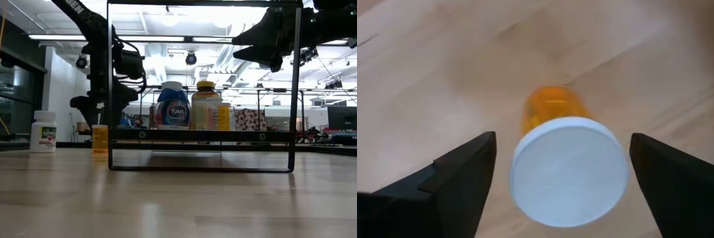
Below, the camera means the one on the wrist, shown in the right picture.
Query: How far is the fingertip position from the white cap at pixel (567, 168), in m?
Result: 0.021 metres
